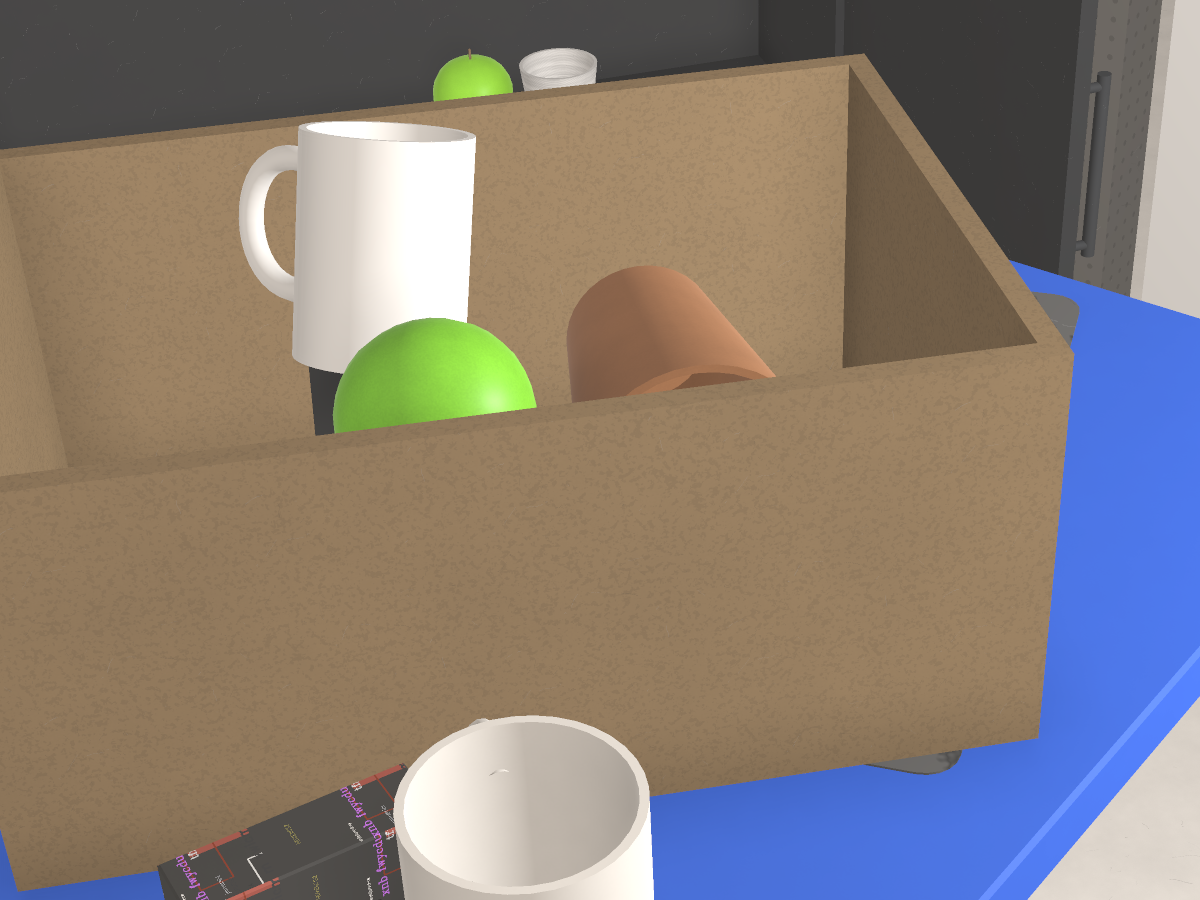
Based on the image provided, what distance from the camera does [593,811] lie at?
65.1cm

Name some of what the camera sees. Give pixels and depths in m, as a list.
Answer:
- mug [366,231]: 0.774 m

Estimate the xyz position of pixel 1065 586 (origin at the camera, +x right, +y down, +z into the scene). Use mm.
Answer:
(194, 57, 866)

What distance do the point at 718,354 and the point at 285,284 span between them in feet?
0.666

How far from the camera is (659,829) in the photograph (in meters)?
0.758

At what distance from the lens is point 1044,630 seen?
759 millimetres

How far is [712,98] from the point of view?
897mm

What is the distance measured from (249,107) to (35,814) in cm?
143.6

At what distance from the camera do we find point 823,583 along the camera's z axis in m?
0.729

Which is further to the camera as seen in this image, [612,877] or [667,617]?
[667,617]

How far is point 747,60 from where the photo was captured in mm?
2184

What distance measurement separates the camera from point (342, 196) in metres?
0.773

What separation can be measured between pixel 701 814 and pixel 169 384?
32.7cm

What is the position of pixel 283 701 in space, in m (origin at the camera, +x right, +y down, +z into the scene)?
(-0.109, 0.087, 0.718)

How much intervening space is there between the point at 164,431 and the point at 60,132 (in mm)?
1184

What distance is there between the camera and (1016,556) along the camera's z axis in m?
0.737

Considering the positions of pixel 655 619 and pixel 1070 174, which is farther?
pixel 1070 174

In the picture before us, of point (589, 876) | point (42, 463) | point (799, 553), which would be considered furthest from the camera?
point (42, 463)
